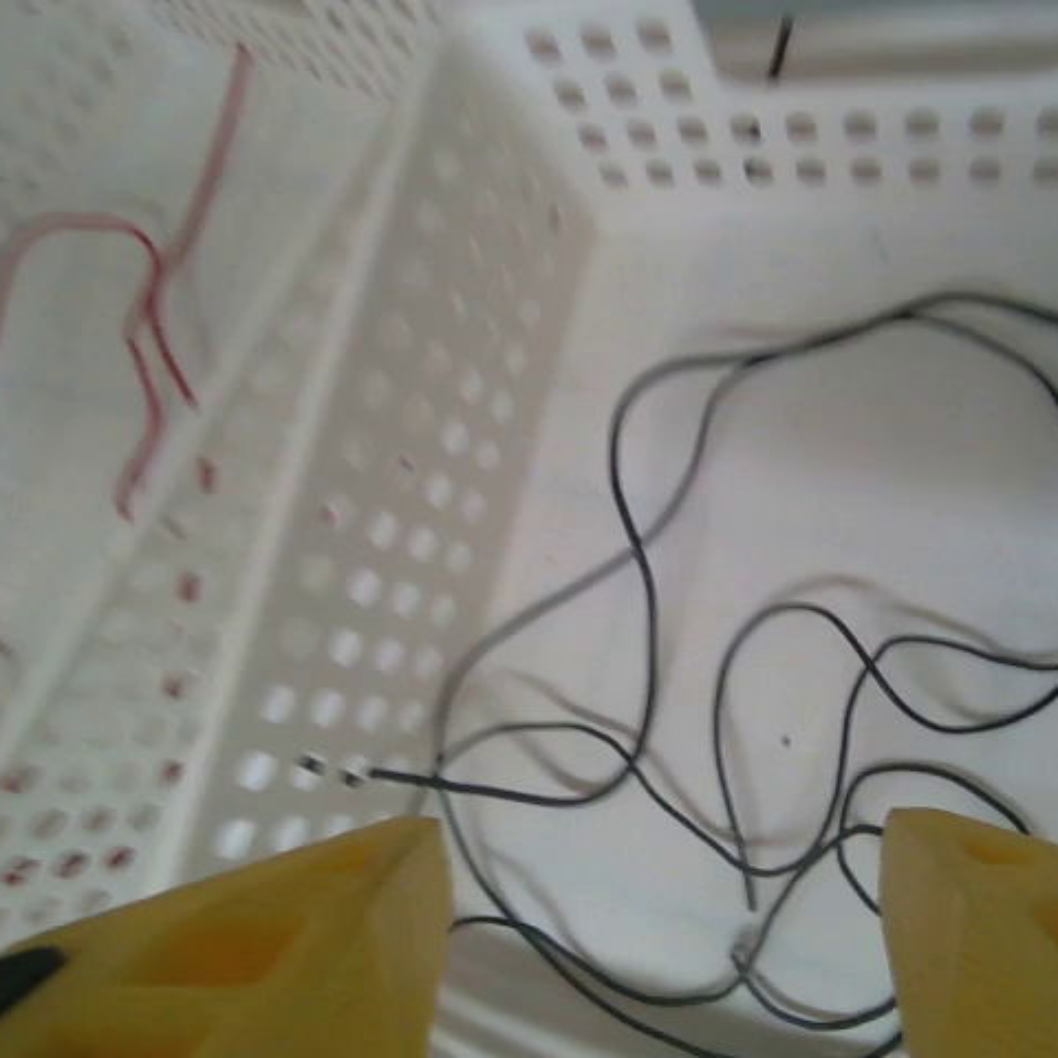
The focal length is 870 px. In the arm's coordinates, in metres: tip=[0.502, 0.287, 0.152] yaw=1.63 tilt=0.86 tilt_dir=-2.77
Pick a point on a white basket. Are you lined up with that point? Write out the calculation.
White basket: at (605, 208)
Going straight down, the gripper lands at: (847, 851)
Offset right in the picture ≈ -0.050 m
Offset up in the picture ≈ 0.182 m
Picture right, in the arm's axes = (cos(yaw), sin(yaw)) = (cos(1.63), sin(1.63)) = (-0.059, 0.998)
Picture up, in the arm's axes = (-sin(yaw), cos(yaw)) = (-0.998, -0.059)
Move = offset right * picture right + offset up * picture up = -0.050 * (-0.059, 0.998) + 0.182 * (-0.998, -0.059) = (-0.179, -0.061) m
Target = tip + move = (0.502, 0.287) + (-0.179, -0.061) = (0.323, 0.226) m
Length of the move = sqrt((-0.179)^2 + (-0.061)^2) = 0.189 m
Lined up (within 0.02 m)? 0.189 >= 0.02, so no
